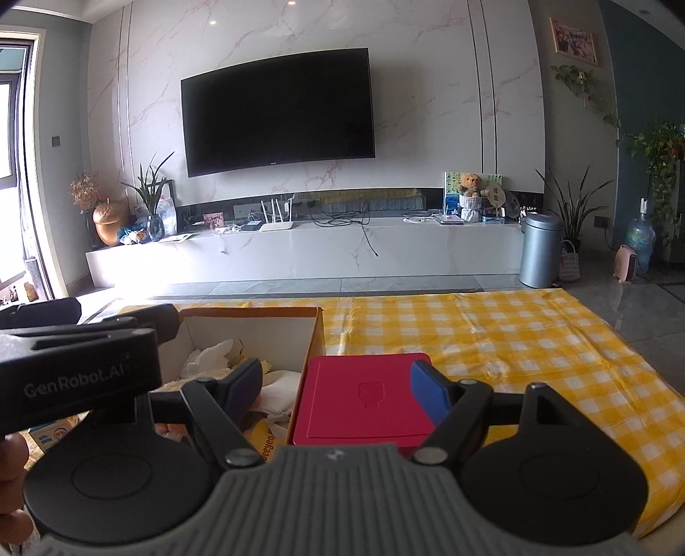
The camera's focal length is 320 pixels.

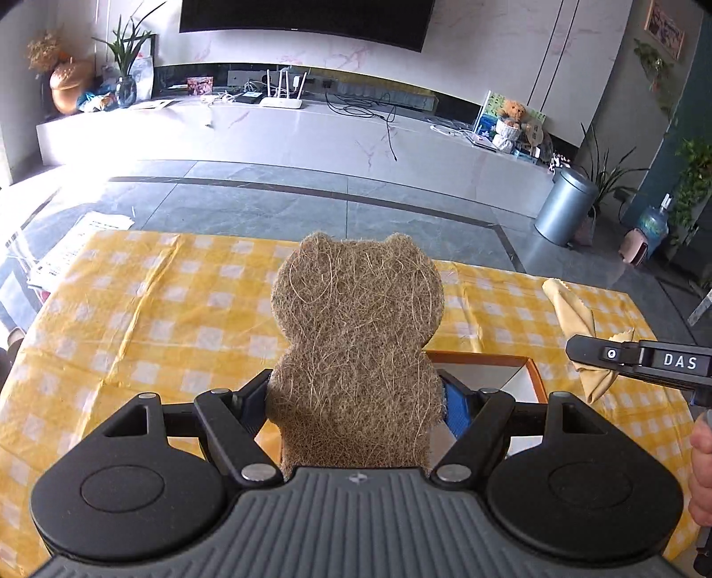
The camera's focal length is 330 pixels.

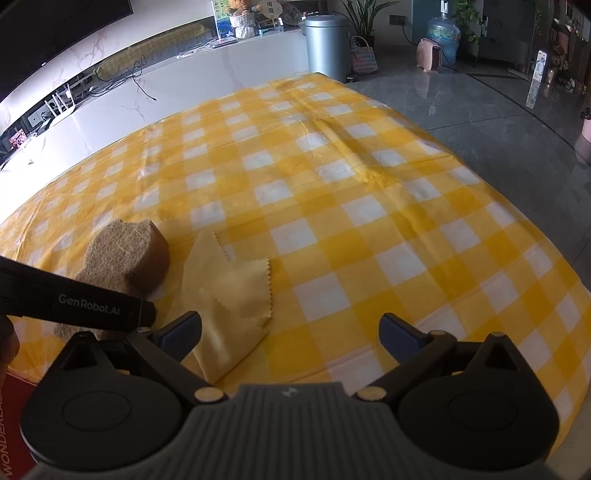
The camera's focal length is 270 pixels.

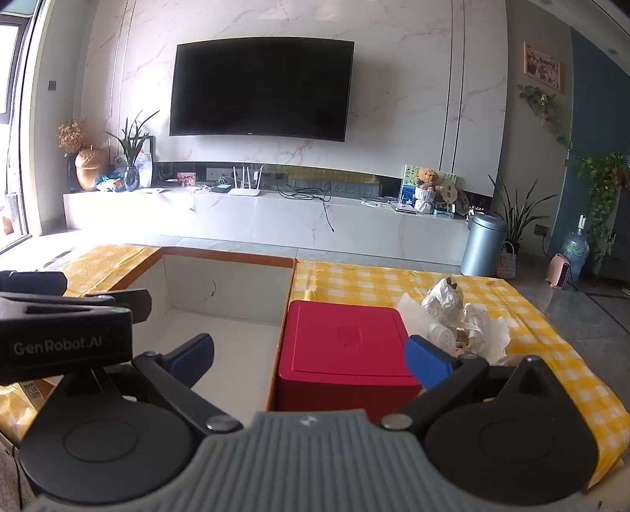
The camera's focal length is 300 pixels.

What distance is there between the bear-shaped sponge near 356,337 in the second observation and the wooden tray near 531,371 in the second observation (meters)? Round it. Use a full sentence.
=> Taking depth into account, the bear-shaped sponge near 356,337 in the second observation and the wooden tray near 531,371 in the second observation are 0.2 meters apart.
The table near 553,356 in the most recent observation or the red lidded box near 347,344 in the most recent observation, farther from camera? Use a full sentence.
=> Measured from the camera, the farther of the table near 553,356 in the most recent observation and the red lidded box near 347,344 in the most recent observation is the table.
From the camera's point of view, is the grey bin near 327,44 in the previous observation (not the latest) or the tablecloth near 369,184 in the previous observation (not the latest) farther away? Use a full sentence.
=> Of the tablecloth near 369,184 in the previous observation (not the latest) and the grey bin near 327,44 in the previous observation (not the latest), the more remote from the camera is the grey bin.
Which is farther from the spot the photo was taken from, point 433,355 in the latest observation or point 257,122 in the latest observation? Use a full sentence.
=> Between point 433,355 in the latest observation and point 257,122 in the latest observation, the more distant from the lens is point 257,122 in the latest observation.
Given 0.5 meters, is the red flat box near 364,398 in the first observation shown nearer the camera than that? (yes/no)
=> yes
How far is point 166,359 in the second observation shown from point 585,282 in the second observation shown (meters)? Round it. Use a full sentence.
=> From point 166,359 in the second observation shown to point 585,282 in the second observation shown it is 1.7 meters.
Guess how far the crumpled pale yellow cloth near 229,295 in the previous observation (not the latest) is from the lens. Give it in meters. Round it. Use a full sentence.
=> Relative to the camera, the crumpled pale yellow cloth near 229,295 in the previous observation (not the latest) sits at a depth of 0.2 meters.
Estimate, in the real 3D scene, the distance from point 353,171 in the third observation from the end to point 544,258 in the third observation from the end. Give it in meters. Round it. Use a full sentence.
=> The distance from point 353,171 in the third observation from the end to point 544,258 in the third observation from the end is 1.0 meters.
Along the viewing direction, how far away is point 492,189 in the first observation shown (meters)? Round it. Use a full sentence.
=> The depth of point 492,189 in the first observation shown is 1.7 meters.
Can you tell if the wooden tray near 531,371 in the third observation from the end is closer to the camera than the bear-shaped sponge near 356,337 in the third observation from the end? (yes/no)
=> no
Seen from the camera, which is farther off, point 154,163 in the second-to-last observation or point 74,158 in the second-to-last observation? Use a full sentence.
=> Looking at point 154,163 in the second-to-last observation and point 74,158 in the second-to-last observation, the one further back is point 74,158 in the second-to-last observation.
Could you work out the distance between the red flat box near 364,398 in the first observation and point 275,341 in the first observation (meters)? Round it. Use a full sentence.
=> As the crow flies, the red flat box near 364,398 in the first observation to point 275,341 in the first observation is 0.2 meters.
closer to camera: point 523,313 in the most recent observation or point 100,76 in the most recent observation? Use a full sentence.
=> Of point 523,313 in the most recent observation and point 100,76 in the most recent observation, the camera is closer to point 523,313 in the most recent observation.
